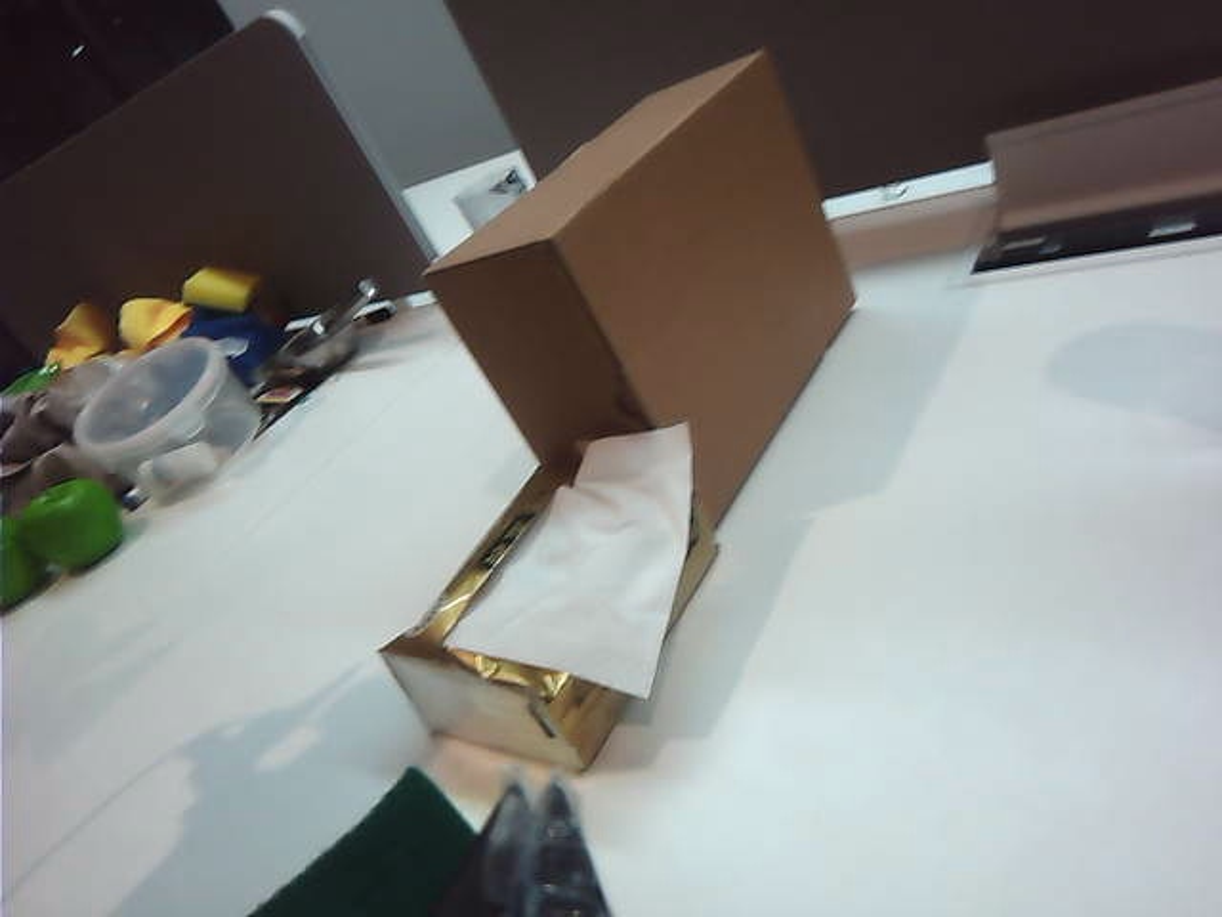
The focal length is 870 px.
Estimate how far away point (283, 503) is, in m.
0.721
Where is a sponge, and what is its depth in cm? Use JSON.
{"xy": [214, 287], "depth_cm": 106.0}
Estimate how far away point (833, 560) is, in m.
0.390
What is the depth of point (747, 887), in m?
0.284
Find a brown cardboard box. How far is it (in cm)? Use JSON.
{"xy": [663, 285], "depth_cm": 41.0}
